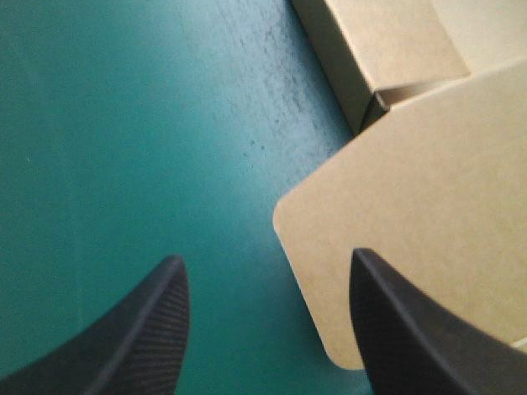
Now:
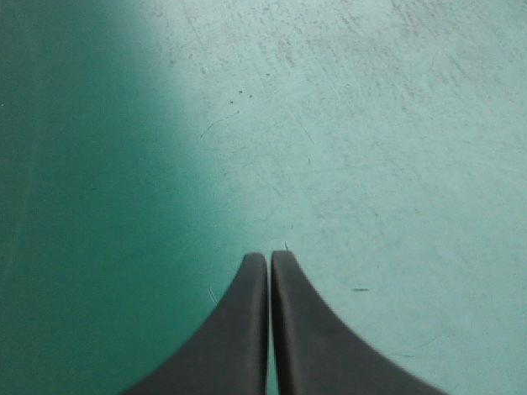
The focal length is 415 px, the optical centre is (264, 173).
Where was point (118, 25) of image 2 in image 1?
[119, 54]
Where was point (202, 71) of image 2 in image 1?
[213, 117]
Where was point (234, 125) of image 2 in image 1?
[250, 182]
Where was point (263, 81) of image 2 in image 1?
[272, 129]
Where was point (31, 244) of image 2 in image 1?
[94, 308]
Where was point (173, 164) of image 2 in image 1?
[200, 227]
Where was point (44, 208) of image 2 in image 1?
[96, 273]
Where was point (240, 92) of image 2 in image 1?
[251, 142]
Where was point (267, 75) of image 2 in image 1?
[275, 121]
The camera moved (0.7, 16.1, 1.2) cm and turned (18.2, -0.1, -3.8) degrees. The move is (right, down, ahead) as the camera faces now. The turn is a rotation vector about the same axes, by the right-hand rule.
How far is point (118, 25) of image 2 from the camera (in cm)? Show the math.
Match in image 1: (119, 54)
Lens distortion: small
Without the rotation = (119, 54) rotated by (-18.2, 0.1, 3.8) degrees = (129, 180)
Shift in y = 180 - 25 = 155 px
Pixels from centre = 180 - 173 = 7 px
Depth = (focal length * move down - pixels from centre * move ahead) / shift = (415 * 16.1 - 7 * 1.2) / 155 = (6681.5 - 8.4) / 155 = 6673.1 / 155 = 43.1 cm
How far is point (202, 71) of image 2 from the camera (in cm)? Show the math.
Match in image 1: (213, 117)
Lens distortion: small
Without the rotation = (213, 117) rotated by (-18.2, 0.1, 3.8) degrees = (213, 247)
Shift in y = 247 - 71 = 176 px
Pixels from centre = 247 - 173 = 74 px
Depth = (focal length * move down - pixels from centre * move ahead) / shift = (415 * 16.1 - 74 * 1.2) / 176 = (6681.5 - 88.8) / 176 = 6592.7 / 176 = 37.5 cm
